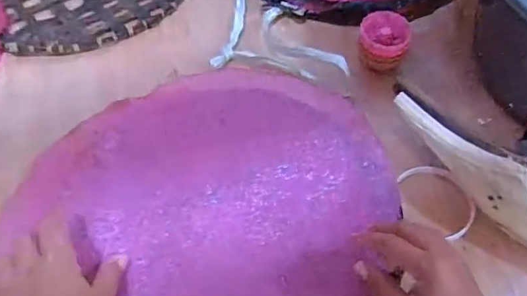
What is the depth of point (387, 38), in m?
0.561
